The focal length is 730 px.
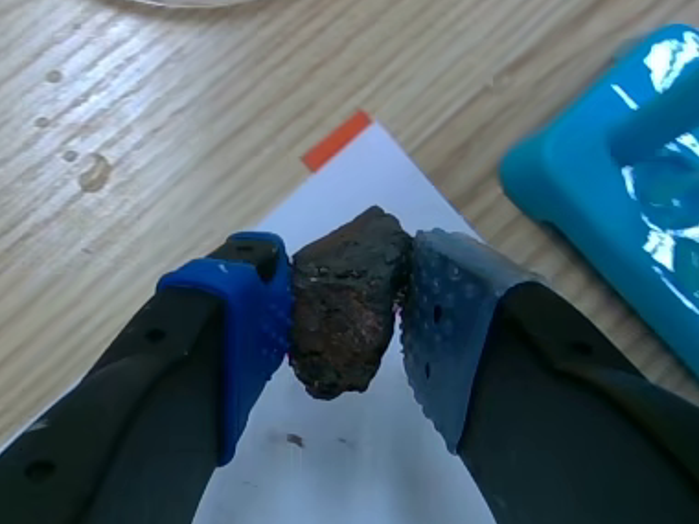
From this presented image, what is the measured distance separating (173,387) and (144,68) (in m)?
0.09

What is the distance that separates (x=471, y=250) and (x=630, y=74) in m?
0.07

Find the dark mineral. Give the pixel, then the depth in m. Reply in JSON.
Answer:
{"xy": [344, 306], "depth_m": 0.129}

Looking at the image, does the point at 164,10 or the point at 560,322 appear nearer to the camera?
the point at 560,322

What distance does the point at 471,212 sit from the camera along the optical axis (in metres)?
0.17

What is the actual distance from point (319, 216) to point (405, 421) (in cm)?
4.7

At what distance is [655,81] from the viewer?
16.8 cm

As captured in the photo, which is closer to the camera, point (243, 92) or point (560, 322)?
point (560, 322)

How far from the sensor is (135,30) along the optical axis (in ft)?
0.52

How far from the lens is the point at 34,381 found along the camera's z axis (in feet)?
0.45

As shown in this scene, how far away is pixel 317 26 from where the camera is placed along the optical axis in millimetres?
169

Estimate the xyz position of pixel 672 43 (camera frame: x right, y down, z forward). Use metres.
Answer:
(0.072, -0.050, 0.172)

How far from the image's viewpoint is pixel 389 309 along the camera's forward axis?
132mm

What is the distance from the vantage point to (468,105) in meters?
0.17

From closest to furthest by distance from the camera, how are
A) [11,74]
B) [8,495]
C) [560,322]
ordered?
1. [8,495]
2. [560,322]
3. [11,74]

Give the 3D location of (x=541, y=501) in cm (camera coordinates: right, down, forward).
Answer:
(2.7, 3.3, 10.5)

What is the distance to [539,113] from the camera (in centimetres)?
17.7

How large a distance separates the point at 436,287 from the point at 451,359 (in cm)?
1.3
